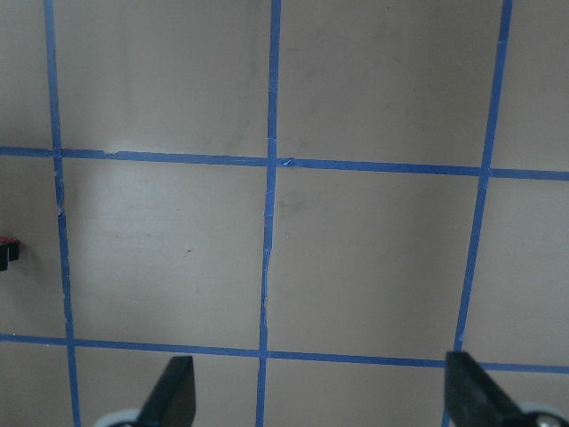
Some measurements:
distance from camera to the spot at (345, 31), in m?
0.432 m.
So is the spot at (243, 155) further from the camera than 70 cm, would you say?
No.
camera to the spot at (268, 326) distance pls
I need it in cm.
50.7 cm.
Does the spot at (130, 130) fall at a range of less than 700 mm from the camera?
Yes.
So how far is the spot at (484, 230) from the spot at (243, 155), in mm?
289 mm.
